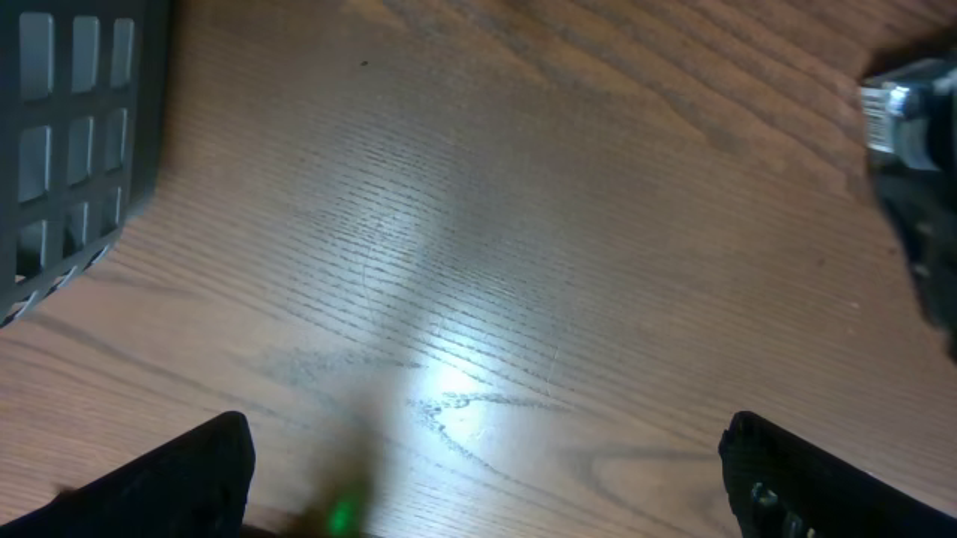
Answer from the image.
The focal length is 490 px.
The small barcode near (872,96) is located 271 millimetres from the end effector's fingertips.
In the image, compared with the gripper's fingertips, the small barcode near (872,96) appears higher.
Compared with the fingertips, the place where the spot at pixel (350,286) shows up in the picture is higher.
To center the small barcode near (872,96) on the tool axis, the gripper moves 195 millimetres to the right and 45 millimetres up.
